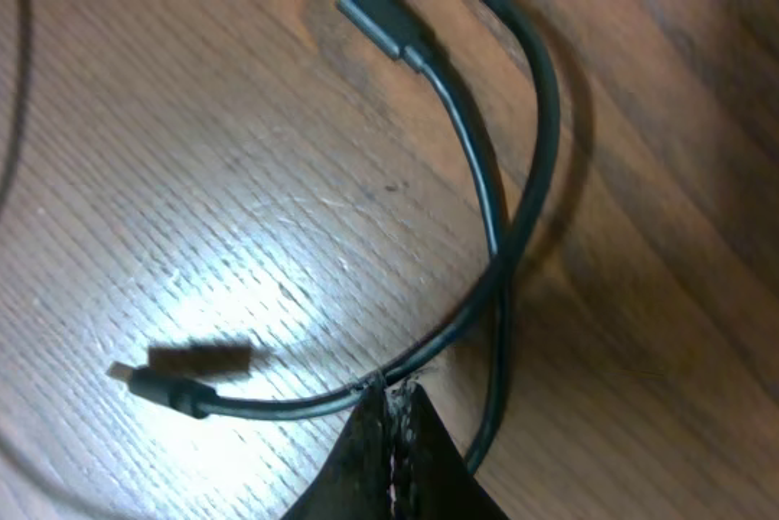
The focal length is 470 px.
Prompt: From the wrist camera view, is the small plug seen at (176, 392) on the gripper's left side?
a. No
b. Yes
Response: b.

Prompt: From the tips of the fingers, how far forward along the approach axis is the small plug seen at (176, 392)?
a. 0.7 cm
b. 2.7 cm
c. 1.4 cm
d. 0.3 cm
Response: b.

